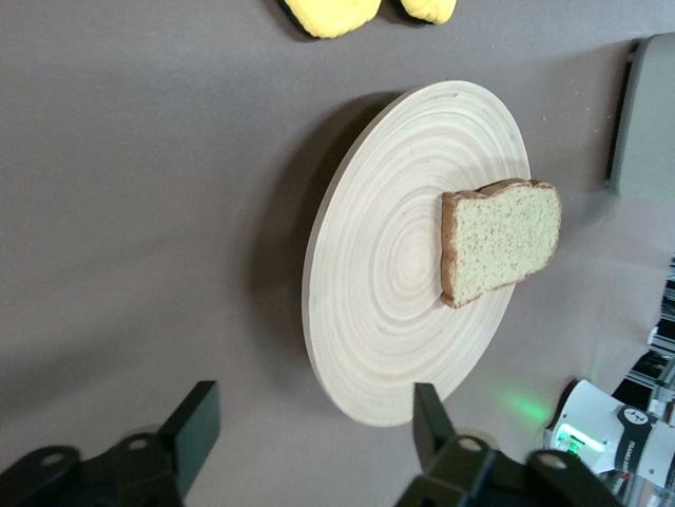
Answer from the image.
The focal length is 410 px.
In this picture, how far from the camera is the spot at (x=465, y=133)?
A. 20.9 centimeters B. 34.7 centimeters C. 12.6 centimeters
B
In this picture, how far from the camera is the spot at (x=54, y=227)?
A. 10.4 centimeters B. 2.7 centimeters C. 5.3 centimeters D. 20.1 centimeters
D
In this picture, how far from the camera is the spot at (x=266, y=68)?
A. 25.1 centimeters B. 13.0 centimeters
A
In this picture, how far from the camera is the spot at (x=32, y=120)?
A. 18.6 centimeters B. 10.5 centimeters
A
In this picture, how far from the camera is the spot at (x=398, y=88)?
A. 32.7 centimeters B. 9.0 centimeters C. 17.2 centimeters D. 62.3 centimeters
A
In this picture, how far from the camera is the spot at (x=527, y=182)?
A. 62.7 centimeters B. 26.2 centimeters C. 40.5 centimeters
C
